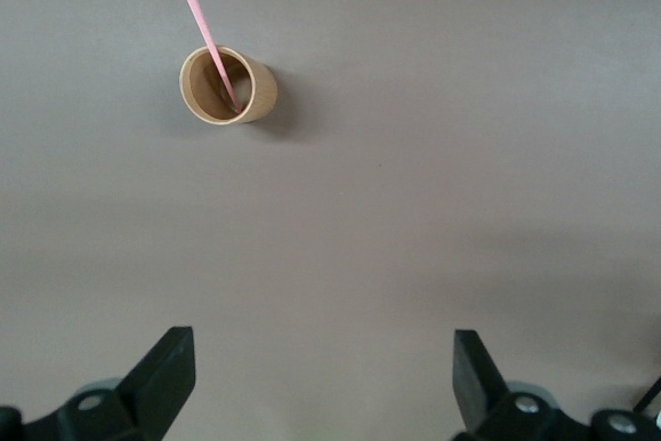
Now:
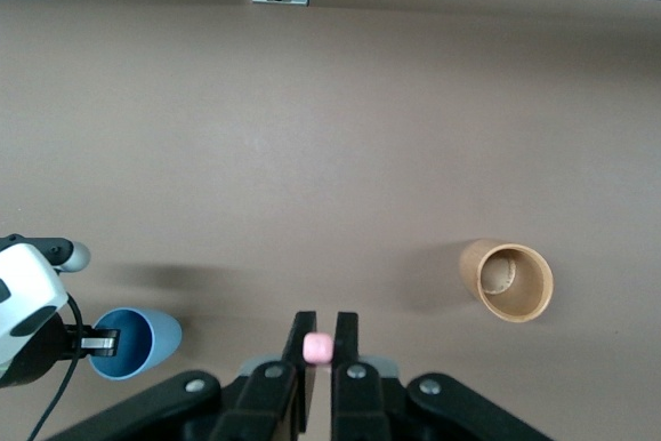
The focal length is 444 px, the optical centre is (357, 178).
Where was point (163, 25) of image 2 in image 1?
out of view
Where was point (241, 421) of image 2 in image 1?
on the gripper
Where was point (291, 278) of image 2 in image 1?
[61, 128]
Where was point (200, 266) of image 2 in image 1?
out of view
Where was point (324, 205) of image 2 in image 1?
[84, 50]
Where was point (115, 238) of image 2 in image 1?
out of view
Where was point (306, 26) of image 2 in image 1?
out of view
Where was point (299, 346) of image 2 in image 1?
on the gripper
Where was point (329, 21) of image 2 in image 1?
out of view
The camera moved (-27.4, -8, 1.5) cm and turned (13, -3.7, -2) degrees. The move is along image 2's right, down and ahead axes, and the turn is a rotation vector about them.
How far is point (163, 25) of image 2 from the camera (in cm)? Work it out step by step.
Match in image 1: out of view, so can't triangulate
Depth by eye ~ 65.0 cm
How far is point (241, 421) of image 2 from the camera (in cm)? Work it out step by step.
Match in image 1: it moves with the camera, so can't triangulate
Depth by eye ~ 9.1 cm
